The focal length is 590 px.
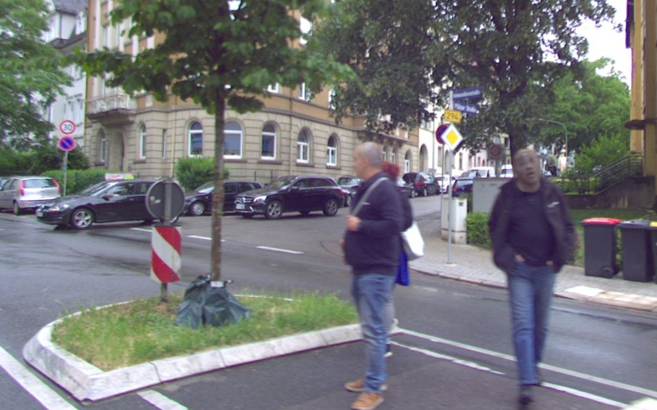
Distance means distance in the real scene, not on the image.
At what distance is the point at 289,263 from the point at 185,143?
21.5 m

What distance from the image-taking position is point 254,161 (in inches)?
1252

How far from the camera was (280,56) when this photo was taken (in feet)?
17.6

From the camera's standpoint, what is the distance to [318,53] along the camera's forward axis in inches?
228

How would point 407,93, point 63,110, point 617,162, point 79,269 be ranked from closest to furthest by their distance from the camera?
point 79,269 → point 407,93 → point 617,162 → point 63,110

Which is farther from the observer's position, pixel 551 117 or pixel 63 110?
pixel 63 110

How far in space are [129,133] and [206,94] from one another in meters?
31.3

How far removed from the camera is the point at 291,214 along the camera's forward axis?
22753 millimetres

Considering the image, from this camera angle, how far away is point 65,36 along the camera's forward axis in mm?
47309

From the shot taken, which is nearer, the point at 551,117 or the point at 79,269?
the point at 79,269

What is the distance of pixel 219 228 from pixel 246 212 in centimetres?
1680

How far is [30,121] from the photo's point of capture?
33.5m

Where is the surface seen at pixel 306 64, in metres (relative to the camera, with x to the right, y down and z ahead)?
(-0.20, -1.28, 5.51)

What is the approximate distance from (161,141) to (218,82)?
2933 centimetres

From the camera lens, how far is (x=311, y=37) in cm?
548

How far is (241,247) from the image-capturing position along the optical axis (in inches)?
593

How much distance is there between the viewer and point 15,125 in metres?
33.0

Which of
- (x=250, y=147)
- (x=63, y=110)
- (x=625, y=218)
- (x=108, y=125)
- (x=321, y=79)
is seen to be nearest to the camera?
(x=321, y=79)

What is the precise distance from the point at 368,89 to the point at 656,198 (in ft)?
64.0

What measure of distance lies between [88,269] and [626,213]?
1826 centimetres

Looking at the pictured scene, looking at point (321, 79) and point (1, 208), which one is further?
point (1, 208)

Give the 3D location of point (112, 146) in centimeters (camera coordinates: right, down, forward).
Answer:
(-1282, -352, 3726)

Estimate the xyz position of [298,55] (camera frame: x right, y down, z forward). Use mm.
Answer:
(-265, -1311, 5302)
